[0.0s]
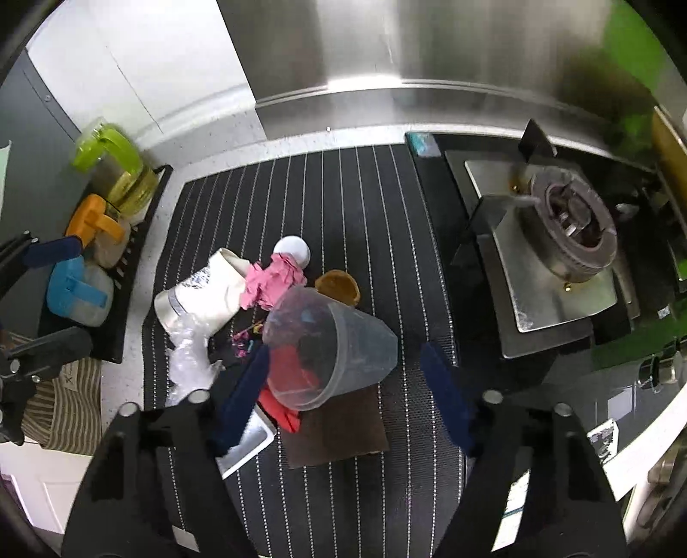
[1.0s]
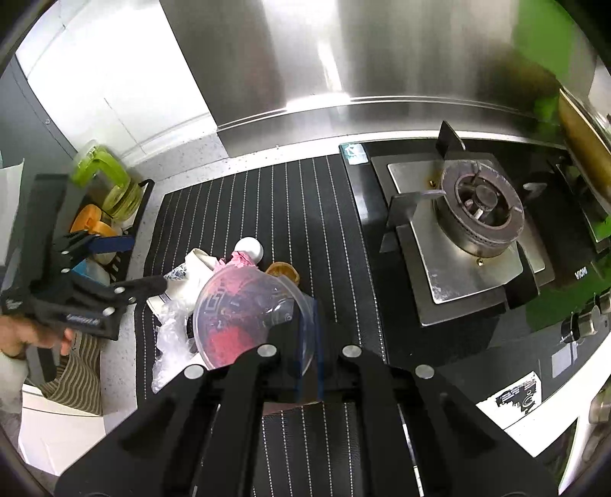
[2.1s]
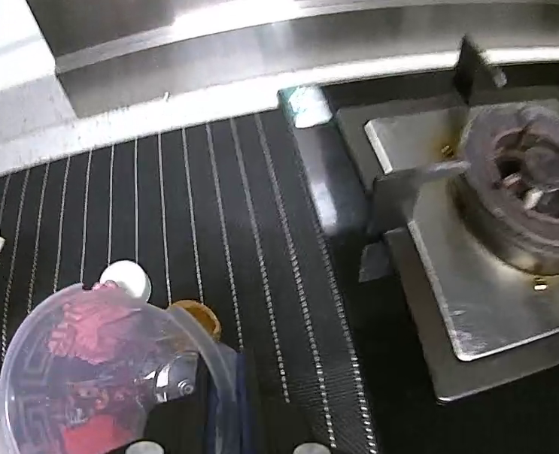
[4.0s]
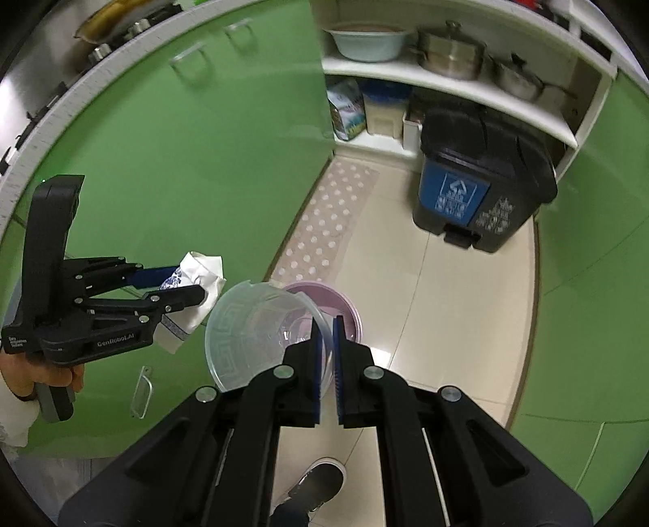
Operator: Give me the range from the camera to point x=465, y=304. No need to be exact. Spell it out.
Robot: seventy-one centimetres
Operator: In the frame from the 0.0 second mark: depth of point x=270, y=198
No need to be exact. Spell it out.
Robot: twenty-seven centimetres
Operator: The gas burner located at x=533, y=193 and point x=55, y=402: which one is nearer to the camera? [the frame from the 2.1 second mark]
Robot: point x=55, y=402
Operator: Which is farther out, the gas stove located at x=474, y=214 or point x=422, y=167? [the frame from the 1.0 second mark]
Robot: point x=422, y=167
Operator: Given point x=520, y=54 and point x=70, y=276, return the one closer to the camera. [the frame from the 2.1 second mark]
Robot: point x=70, y=276
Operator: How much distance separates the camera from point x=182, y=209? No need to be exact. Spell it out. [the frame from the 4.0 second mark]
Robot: thirty-nine centimetres
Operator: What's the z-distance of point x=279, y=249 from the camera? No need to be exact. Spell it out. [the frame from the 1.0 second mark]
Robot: twenty-seven centimetres
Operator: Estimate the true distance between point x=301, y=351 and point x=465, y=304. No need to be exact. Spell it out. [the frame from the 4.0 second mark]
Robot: seventy-seven centimetres
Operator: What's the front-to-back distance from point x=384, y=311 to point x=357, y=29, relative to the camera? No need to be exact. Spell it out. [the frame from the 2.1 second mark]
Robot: eleven centimetres
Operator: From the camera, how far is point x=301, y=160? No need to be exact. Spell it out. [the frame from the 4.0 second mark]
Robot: seventy-six centimetres
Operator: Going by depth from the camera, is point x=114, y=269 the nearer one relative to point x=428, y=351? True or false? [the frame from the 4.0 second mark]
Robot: true
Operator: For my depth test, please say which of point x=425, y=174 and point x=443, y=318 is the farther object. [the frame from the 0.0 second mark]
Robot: point x=425, y=174
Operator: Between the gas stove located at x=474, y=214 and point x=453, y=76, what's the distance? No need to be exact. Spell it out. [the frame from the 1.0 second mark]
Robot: twenty-four centimetres
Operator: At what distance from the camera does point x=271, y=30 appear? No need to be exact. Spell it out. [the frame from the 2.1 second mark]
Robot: thirty-six centimetres
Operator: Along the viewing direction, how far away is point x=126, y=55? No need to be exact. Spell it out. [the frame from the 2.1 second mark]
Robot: thirty-five centimetres
